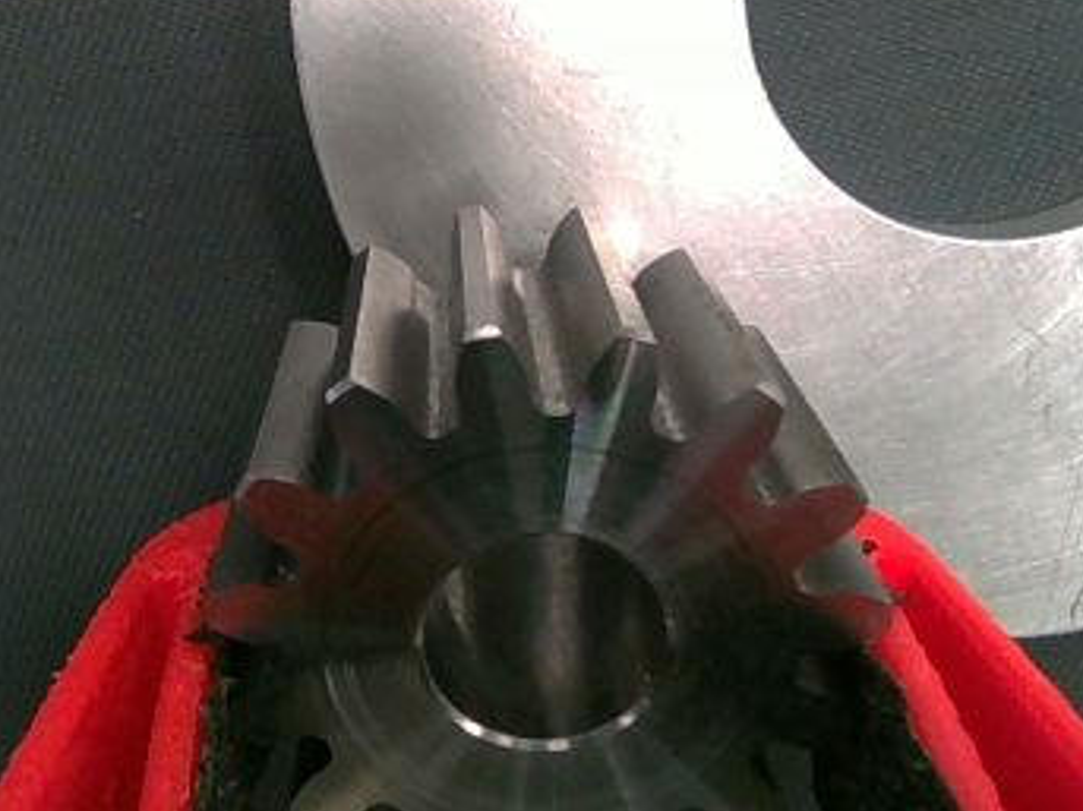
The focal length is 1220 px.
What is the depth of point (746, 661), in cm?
7.5
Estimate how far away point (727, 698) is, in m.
0.076
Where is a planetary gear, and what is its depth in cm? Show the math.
Location: (544, 569)
Edge pixels: (248, 474), (830, 654)
Apparent size = sqrt((830 - 248)**2 + (654 - 474)**2) = 609 px
True size ~ 3.8 cm
Distance = focal length * true size / apparent size = 1220 * 3.8 / 609 = 7.6 cm
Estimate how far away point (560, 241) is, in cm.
10.3
